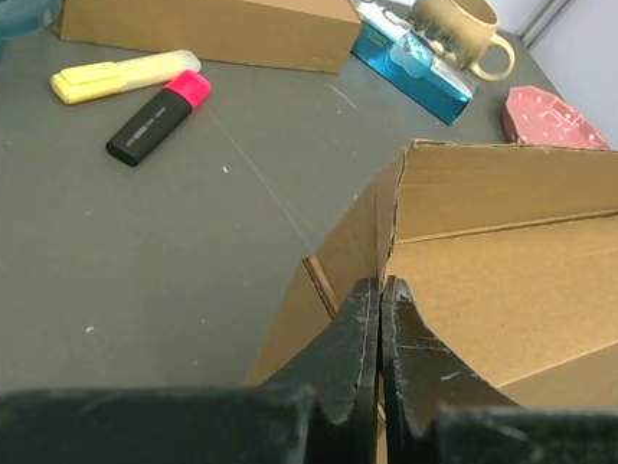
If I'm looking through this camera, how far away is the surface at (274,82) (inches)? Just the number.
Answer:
20.6
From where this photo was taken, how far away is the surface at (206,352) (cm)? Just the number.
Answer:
34.2
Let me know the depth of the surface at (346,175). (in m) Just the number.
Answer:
0.490
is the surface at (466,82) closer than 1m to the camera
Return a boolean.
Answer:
true
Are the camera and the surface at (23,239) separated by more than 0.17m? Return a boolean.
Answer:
true
